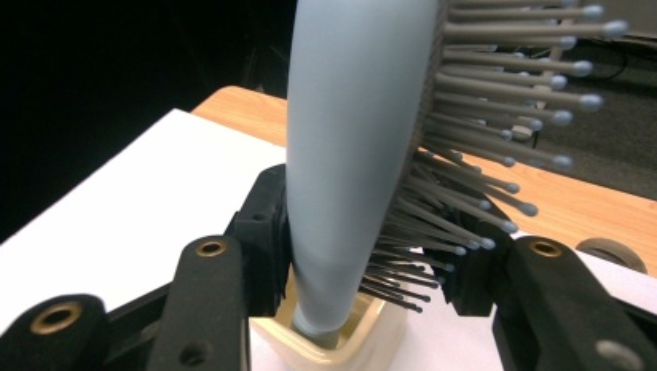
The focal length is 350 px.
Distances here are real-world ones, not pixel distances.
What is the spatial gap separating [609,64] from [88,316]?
1.95 meters

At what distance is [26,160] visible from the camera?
0.91 metres

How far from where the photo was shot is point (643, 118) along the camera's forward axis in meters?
1.24

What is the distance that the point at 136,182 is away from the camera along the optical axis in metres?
0.42

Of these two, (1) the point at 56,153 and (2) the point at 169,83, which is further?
(2) the point at 169,83

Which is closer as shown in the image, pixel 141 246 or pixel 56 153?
pixel 141 246

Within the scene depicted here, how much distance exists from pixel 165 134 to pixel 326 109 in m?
0.48

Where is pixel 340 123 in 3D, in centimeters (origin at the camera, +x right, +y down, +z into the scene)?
(0.2, -1.0, 5.5)

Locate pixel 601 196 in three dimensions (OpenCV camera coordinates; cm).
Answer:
(26.1, 1.1, 32.7)

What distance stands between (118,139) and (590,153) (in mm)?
1585

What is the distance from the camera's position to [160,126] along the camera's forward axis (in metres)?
0.49

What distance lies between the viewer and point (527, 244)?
0.07 meters

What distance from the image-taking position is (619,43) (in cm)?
151.6

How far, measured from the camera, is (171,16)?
114.0 cm

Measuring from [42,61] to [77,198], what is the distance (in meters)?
0.70

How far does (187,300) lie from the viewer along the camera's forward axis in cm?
5.8

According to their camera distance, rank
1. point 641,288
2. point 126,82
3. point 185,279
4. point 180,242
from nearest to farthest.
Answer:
point 185,279, point 641,288, point 180,242, point 126,82

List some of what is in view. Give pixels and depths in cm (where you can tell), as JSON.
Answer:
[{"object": "brush", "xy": [351, 152], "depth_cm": 5.7}, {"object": "cup", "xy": [342, 343]}]
